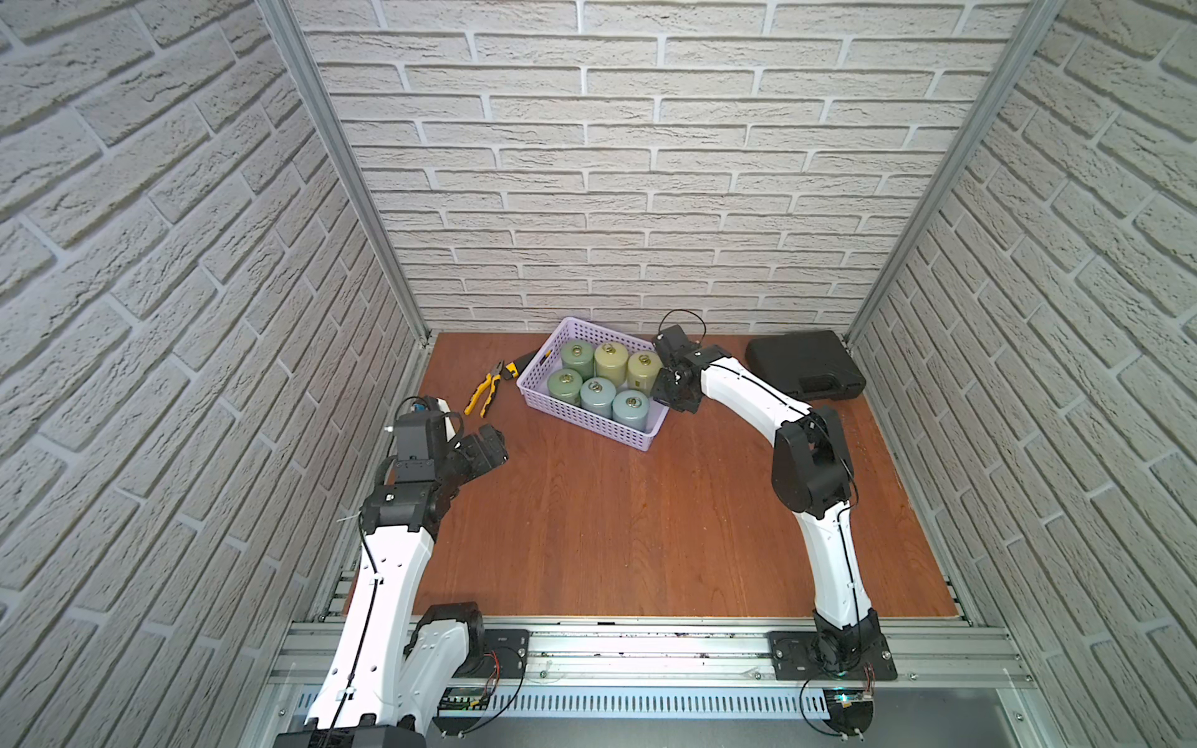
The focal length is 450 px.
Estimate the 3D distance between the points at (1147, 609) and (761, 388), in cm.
54.6
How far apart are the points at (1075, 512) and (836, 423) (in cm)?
41.0
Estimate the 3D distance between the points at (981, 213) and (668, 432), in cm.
73.1
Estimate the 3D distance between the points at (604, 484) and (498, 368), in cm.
40.6
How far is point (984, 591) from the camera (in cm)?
82.9
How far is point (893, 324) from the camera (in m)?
1.10
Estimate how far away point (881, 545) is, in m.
0.88
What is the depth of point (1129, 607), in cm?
59.4
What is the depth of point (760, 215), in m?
1.00
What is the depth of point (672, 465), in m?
0.98
